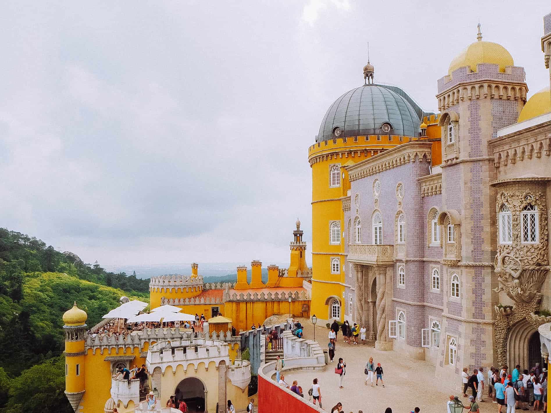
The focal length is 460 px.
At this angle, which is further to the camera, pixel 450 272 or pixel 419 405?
pixel 450 272

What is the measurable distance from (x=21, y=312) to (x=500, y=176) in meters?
50.4

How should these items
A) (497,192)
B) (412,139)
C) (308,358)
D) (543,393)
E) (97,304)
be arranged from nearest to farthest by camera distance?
(543,393), (497,192), (308,358), (412,139), (97,304)

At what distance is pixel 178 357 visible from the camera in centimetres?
2412

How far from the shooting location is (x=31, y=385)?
122 ft

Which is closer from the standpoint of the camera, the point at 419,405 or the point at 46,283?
the point at 419,405

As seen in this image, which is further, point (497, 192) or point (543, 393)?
point (497, 192)

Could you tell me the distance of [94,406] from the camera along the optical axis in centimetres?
2848

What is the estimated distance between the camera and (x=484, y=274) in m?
16.7

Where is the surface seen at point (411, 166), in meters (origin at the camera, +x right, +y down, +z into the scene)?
(6.52, -1.93, 21.89)

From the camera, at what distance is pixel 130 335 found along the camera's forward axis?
29.7 metres

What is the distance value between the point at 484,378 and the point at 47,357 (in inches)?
1746

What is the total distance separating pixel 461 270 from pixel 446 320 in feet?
7.88

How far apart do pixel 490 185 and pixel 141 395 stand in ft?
65.9

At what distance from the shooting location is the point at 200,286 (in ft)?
140

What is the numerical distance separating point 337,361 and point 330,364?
518 mm

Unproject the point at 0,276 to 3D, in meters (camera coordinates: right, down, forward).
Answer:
(-38.88, 9.88, 64.81)

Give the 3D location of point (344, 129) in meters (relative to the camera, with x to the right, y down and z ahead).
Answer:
(4.67, -5.20, 30.89)

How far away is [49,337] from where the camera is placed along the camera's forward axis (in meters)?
49.0

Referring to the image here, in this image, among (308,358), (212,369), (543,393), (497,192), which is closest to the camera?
(543,393)

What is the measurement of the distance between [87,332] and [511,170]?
26.2m

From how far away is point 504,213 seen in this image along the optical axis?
52.9 ft

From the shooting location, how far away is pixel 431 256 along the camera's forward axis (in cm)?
2083
